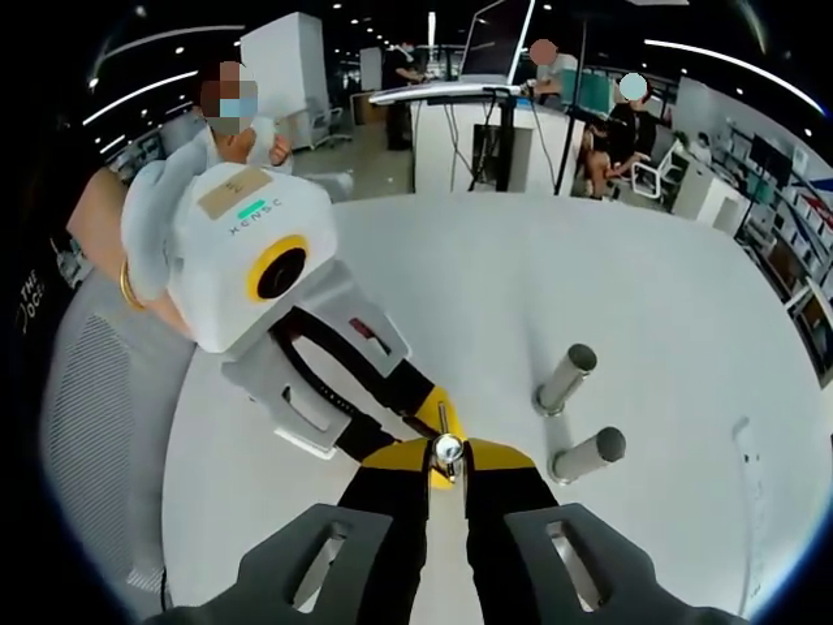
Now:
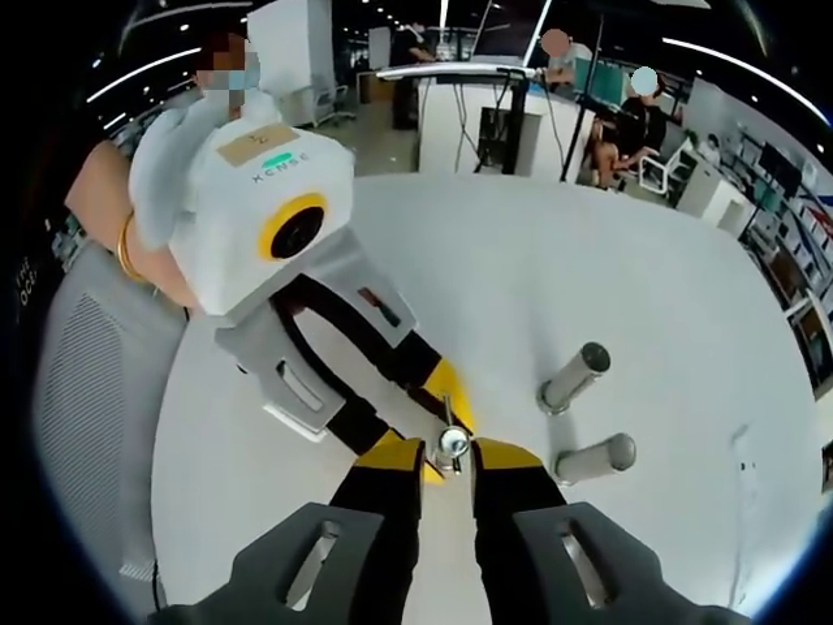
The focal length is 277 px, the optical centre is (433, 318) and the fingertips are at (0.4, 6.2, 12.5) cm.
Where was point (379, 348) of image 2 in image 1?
[372, 377]
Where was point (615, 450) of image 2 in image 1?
[604, 443]
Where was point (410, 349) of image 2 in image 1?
[402, 378]
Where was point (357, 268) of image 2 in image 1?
[347, 299]
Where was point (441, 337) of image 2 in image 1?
[438, 351]
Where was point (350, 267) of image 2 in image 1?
[341, 298]
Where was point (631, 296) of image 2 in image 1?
[623, 299]
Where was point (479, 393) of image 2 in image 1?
[475, 402]
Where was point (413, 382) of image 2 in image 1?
[407, 409]
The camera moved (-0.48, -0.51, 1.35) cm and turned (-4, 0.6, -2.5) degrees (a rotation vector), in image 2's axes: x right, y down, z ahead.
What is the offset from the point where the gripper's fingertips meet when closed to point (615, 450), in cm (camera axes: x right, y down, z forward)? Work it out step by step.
Same point in image 1: (604, 443)
Lens distortion: too large to triangulate
Depth ≈ 9.9 cm
Right of the camera ≈ 8.6 cm
Down from the camera ≈ 6.2 cm
Offset = (right, down, depth) − fingertips = (8.6, 6.2, 9.9) − (0.4, 6.2, 12.5) = (8.2, 0.0, -2.6) cm
Between the fingers? no
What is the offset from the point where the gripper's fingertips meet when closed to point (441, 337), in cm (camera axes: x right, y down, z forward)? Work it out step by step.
Same point in image 1: (438, 351)
Lens distortion: small
With the camera's turn undone = (438, 351) rotated by (4, -0.6, 2.5) degrees = (434, 332)
Parallax in x = 434 − 441 = -7 px, too small to triangulate
Depth ≈ 21.2 cm
Right of the camera = (x − centre x) × depth ÷ focal length = (441 − 433) × 21.2 ÷ 277 = 0.6 cm
Down from the camera = (y − centre y) × depth ÷ focal length = (337 − 318) × 21.2 ÷ 277 = 1.5 cm
Offset = (right, down, depth) − fingertips = (0.6, 1.5, 21.2) − (0.4, 6.2, 12.5) = (0.2, -4.7, 8.7) cm
Between the fingers? no
